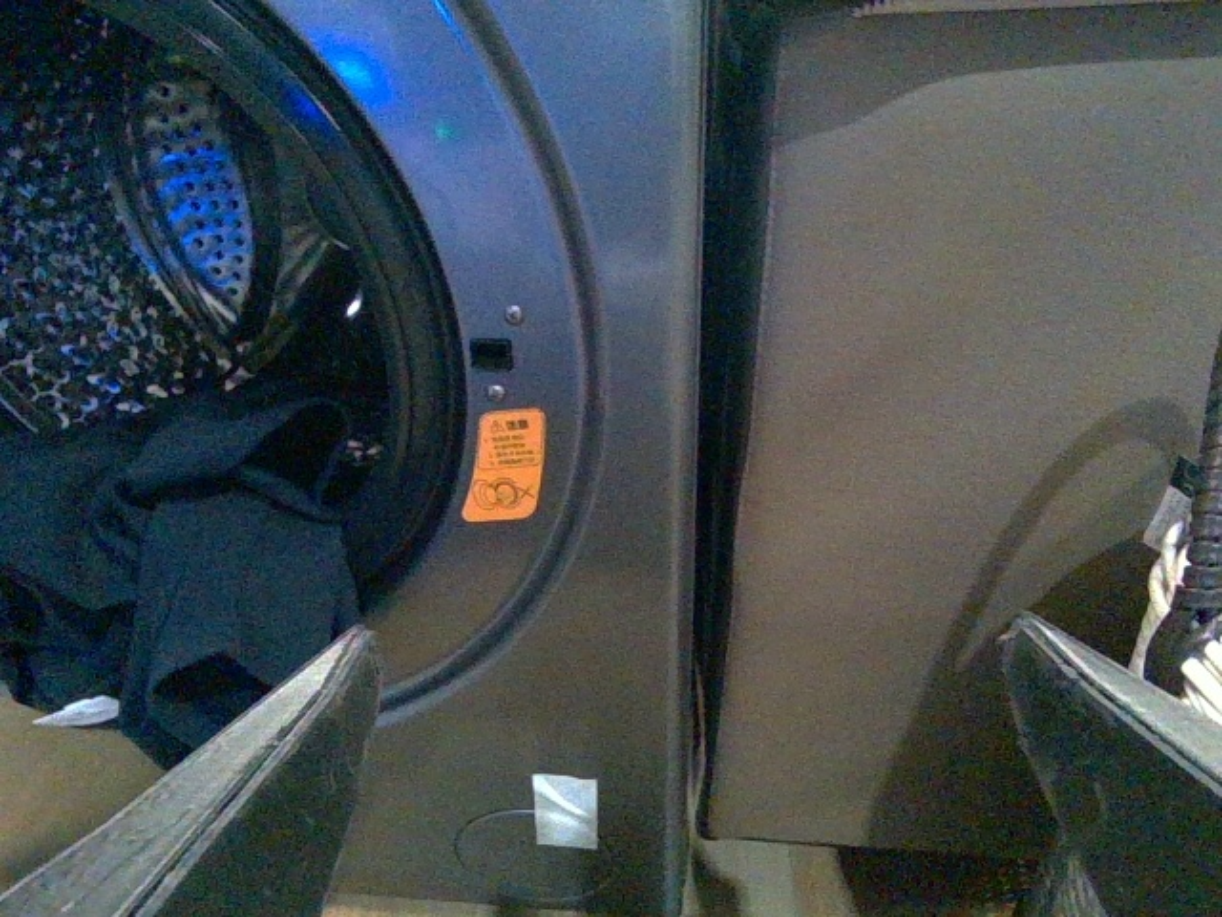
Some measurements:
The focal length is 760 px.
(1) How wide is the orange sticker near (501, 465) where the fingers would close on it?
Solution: 33 mm
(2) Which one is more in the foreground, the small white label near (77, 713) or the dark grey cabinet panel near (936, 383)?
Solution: the dark grey cabinet panel
